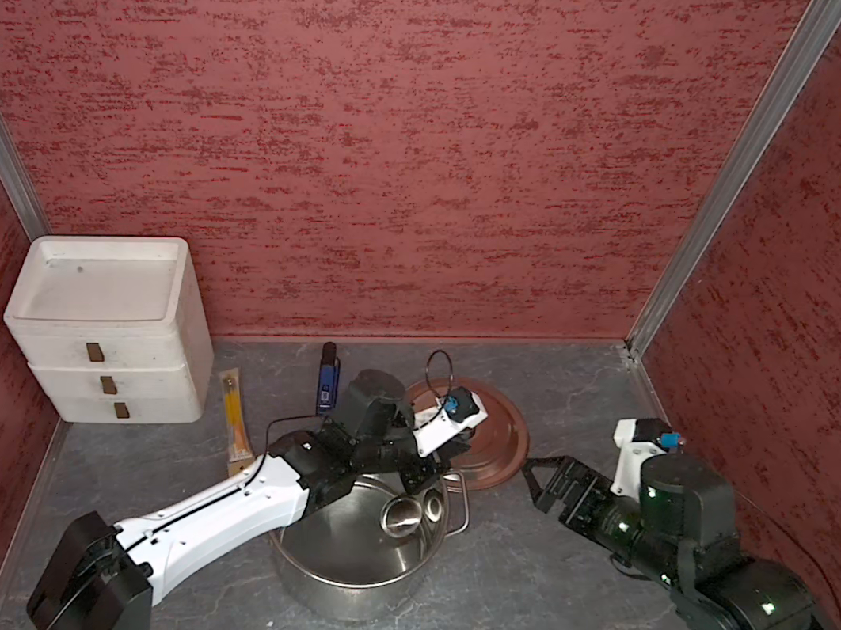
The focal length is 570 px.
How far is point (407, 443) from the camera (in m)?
0.68
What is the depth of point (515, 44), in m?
0.82
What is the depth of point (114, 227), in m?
1.06
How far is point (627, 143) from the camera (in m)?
0.94
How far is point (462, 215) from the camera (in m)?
1.03
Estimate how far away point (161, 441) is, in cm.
106.7
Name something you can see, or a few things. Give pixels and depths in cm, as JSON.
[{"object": "white three-drawer box", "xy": [109, 328], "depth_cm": 91.4}]
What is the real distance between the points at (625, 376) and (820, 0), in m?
0.65
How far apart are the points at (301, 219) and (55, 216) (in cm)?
44.6
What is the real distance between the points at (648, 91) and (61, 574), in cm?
100.4
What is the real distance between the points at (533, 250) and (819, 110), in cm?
43.9
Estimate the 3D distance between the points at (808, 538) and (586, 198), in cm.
62.7
